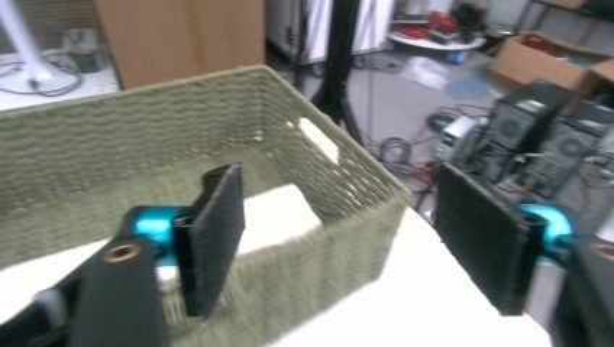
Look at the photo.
Q1. Find how much deeper point [133, 74] is than the basket at [145, 145] in this image. (in feet)
A1. 4.0 feet behind.

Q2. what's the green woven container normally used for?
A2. Storing or carrying things

Q3. How far away from the viewer does the point at [280, 210] sit? (in feet)
A3. About 1.1 feet.

Q4. Tell me the distance from the viewpoint to point [500, 132]. (in feet)
A4. 4.3 feet.

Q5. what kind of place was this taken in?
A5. A cluttered lab or workshop

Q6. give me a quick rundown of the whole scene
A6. A green woven basket sits on a white table between the dark gripper fingers, with a white item and a small dark object inside it. Behind it there are cardboard boxes, a black stand, and a grey floor with tangled cables and dark electronic equipment.

